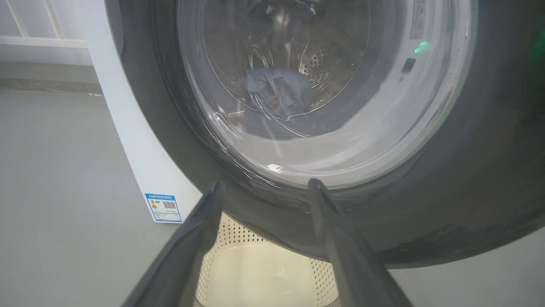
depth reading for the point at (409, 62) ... 32 cm
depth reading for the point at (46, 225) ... 48 cm
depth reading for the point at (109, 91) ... 31 cm
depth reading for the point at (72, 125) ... 75 cm
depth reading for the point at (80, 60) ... 92 cm
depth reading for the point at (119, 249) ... 46 cm
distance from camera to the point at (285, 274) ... 47 cm
